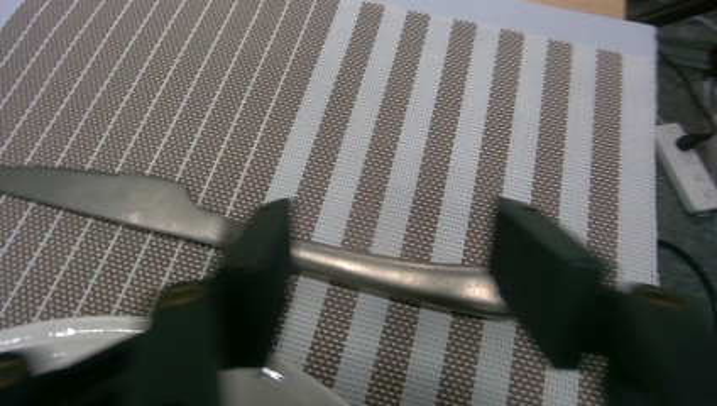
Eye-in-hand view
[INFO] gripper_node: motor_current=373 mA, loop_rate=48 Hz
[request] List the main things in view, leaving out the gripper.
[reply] Knife, striped placemat, white plate, power strip, cables
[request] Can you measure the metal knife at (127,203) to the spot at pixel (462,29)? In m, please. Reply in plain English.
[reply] The estimated distance from the spot at pixel (462,29) to the metal knife at (127,203) is 0.17 metres.
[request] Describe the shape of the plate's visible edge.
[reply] Curved, like part of a circle
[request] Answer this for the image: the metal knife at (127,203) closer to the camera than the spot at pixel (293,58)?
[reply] yes
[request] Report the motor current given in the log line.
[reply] The motor current is 373 mA.
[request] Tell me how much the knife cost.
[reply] I can't tell the knife's price from a photo.
